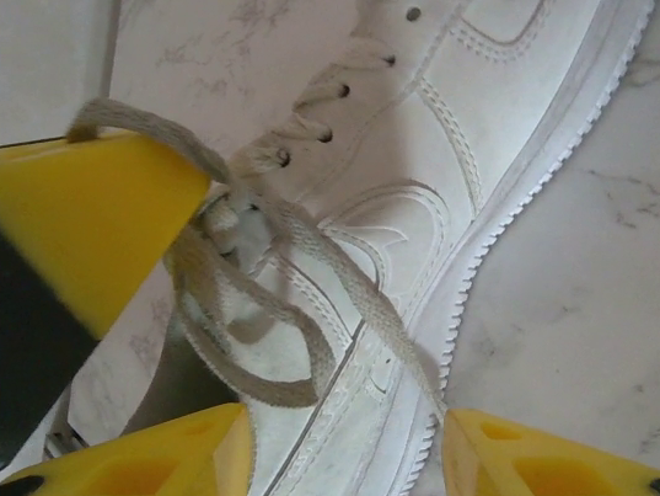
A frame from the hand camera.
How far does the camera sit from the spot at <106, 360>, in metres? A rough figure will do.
0.48 m
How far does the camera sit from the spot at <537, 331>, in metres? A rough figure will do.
0.16 m
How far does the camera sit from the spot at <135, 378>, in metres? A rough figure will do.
0.42 m
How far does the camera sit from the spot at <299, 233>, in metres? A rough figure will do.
0.12 m
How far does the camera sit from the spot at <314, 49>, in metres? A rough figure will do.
0.28 m
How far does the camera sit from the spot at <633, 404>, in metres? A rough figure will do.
0.14 m
